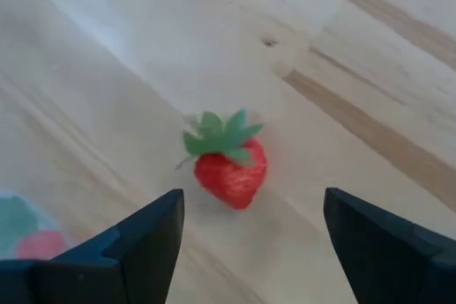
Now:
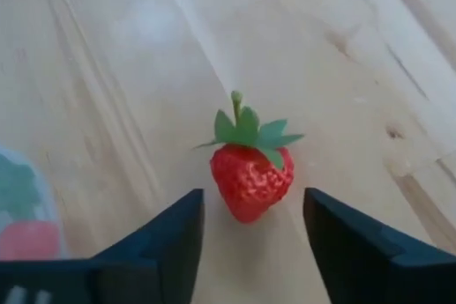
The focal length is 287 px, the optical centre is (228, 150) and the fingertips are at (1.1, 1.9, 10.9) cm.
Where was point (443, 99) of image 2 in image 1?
out of view
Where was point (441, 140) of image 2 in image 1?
[305, 30]
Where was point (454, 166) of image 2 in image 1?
[322, 46]
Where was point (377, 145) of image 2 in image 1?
[261, 57]
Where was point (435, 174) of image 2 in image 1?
[311, 59]
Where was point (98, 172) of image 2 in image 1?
[77, 186]
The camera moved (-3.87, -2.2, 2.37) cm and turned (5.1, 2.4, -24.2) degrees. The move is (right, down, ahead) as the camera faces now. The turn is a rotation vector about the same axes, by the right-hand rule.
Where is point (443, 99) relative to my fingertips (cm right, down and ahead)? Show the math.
Same point in image 1: out of view, so can't triangulate
Depth: about 11.8 cm
Right of the camera = (x - centre x) * depth / focal length = (443 - 228) * 11.8 / 287 = 8.8 cm
Down from the camera = (y - centre y) * depth / focal length = (99 - 150) * 11.8 / 287 = -2.1 cm
Offset = (right, down, depth) - fingertips = (8.8, -2.1, 11.8) - (1.1, 1.9, 10.9) = (7.7, -4.0, 0.9) cm
If I closed now, would that point be between the fingertips? no
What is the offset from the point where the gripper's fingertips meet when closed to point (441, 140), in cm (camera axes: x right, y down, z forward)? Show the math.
Same point in image 1: (305, 30)
Lens distortion: small
Without the rotation = (305, 30) rotated by (-5.1, -2.4, 24.2) degrees = (326, 97)
Disparity in x = 326 - 441 = -115 px
Pixels from centre = 326 - 228 = 98 px
Depth = (focal length * move right - pixels from centre * move ahead) / disparity = (287 * (-3.87) - 98 * 2.37) / (-115) = (-1110.69 - 232.26) / (-115) = -1342.95 / (-115) = 11.7 cm
Right of the camera = (x - centre x) * depth / focal length = (441 - 228) * 11.7 / 287 = 8.7 cm
Down from the camera = (y - centre y) * depth / focal length = (140 - 150) * 11.7 / 287 = -0.4 cm
Offset = (right, down, depth) - fingertips = (8.7, -0.4, 11.7) - (1.1, 1.9, 10.9) = (7.6, -2.3, 0.8) cm
If I closed now, would that point be between the fingertips? no
